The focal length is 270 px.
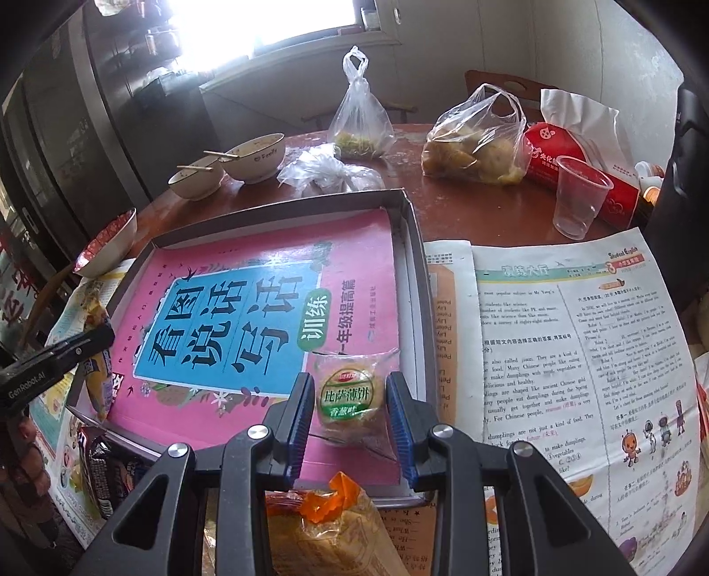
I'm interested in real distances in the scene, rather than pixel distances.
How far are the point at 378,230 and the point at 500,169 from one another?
0.639 feet

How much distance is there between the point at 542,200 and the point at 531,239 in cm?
9.7

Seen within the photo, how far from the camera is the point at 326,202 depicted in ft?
0.76

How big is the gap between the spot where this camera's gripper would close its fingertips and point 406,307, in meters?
0.07

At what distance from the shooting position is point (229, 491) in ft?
0.16

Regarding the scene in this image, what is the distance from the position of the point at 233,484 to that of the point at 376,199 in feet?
0.74

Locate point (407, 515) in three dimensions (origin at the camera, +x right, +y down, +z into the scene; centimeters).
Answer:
(2.8, 10.5, 10.8)

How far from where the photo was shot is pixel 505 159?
252mm

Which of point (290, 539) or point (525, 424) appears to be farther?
point (525, 424)

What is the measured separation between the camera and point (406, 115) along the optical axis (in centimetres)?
87.5

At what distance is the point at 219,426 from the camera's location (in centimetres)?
14.3

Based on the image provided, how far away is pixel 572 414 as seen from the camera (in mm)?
119

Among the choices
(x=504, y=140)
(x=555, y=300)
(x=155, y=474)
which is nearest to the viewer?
(x=155, y=474)

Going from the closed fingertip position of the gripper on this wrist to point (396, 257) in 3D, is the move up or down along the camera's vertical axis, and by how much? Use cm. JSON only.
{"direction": "up", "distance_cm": 7.6}

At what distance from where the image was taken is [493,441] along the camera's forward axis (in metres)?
0.12

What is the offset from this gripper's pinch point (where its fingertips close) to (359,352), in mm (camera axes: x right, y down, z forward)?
(3, -12, 31)

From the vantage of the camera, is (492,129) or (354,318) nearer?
(354,318)

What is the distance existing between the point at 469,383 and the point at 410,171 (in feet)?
0.97

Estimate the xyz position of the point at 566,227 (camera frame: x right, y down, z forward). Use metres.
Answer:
(0.227, -0.087, 0.211)

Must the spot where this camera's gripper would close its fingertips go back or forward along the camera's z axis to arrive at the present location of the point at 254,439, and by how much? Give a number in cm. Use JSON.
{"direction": "back", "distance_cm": 5.9}

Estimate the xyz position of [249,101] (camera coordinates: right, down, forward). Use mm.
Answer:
(-469, -955, 906)

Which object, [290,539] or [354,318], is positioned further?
[354,318]

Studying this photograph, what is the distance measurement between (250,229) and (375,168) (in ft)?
0.67

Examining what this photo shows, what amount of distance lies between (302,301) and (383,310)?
59mm

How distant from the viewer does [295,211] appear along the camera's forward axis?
24.0cm

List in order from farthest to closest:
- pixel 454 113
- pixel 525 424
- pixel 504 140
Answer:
pixel 454 113 > pixel 504 140 > pixel 525 424

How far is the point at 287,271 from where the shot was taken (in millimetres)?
216
